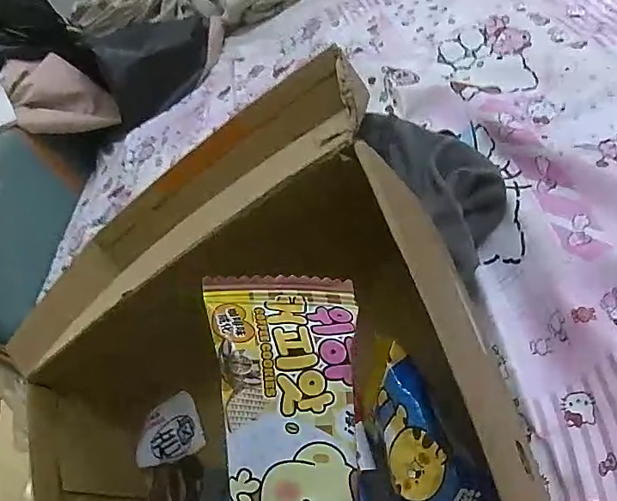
Q1. how far is it point (548, 240) to the yellow bear packet at pixel (290, 436)
A1. 23.5 centimetres

Q2. I'd like to know how much farther point (25, 365) is than the yellow bear packet at pixel (290, 436) from where the camera is.
A2. 22.9 centimetres

Q3. how far between point (138, 63) and point (585, 439)
A3. 92.3 centimetres

Q4. Camera-to-point (548, 240) range?
A4. 29.0 centimetres

